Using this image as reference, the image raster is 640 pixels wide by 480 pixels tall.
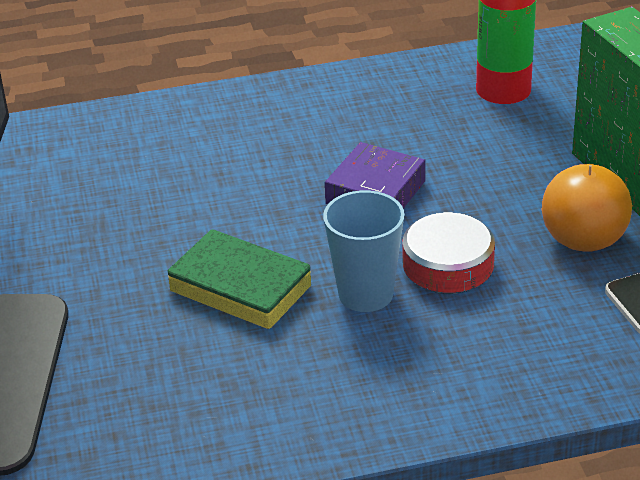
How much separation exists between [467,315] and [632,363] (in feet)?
0.502

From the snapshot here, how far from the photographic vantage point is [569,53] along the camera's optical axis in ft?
5.532

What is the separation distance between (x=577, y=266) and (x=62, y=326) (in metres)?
0.477

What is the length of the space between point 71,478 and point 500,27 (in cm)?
66.5

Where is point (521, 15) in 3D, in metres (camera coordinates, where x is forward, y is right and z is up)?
(1.546, 0.209, 0.232)

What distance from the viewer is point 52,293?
4.565ft

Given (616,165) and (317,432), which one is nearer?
(317,432)

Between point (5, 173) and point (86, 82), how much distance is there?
1.822m

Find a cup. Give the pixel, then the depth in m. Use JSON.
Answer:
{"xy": [368, 256], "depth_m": 1.302}

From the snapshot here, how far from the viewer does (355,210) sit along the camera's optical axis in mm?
1350

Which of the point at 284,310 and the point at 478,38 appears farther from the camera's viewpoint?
the point at 478,38

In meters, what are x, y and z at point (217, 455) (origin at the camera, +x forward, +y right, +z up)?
(1.221, -0.084, -0.176)

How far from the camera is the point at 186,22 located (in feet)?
11.570

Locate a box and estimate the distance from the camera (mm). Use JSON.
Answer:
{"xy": [377, 174], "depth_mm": 1471}

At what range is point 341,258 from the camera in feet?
4.313

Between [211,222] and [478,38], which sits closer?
[211,222]

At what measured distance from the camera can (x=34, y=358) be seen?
1.307 meters

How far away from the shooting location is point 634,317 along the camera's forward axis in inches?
51.99

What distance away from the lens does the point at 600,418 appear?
123.7 centimetres
